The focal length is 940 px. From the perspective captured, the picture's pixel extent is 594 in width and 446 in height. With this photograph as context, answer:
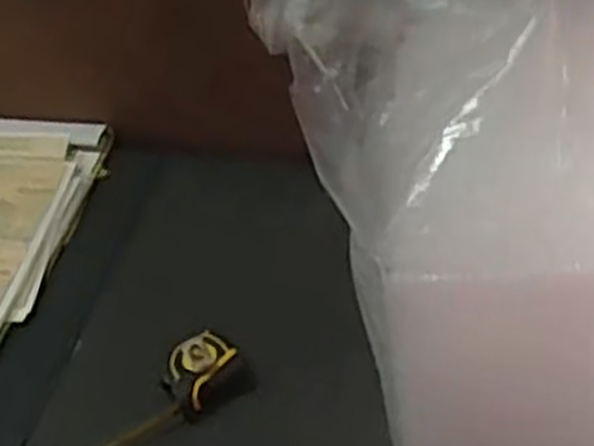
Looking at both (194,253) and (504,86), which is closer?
(504,86)

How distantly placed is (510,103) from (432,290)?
0.387 ft

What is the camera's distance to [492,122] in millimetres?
534

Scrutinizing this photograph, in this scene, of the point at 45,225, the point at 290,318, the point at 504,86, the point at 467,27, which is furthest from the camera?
the point at 45,225

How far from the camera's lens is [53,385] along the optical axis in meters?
0.812

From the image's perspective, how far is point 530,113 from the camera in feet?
1.774

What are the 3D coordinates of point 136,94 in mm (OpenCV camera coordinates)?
(-162, -132, 972)

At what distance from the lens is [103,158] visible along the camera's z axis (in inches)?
38.39

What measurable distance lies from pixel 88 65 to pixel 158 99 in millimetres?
76

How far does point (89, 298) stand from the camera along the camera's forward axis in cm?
85.2

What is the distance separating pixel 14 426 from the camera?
0.785 meters

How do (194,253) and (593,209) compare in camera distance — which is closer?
(593,209)

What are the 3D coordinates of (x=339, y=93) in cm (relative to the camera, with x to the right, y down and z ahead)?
(3.2, -9.7, 69.9)

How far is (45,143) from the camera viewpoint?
978 millimetres

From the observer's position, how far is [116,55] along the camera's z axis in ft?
3.065

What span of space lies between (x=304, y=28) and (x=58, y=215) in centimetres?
32.8

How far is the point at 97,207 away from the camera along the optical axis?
0.931 m

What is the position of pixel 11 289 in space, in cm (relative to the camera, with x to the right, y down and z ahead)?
(-24.8, 5.6, 86.8)

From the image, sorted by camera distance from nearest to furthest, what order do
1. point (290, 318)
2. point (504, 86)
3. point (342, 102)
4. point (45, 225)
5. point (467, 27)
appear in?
point (504, 86) < point (467, 27) < point (342, 102) < point (290, 318) < point (45, 225)

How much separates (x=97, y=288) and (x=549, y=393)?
1.424ft

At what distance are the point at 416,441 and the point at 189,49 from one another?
1.503ft

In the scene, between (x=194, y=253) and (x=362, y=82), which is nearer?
(x=362, y=82)

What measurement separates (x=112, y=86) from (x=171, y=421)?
0.369 metres
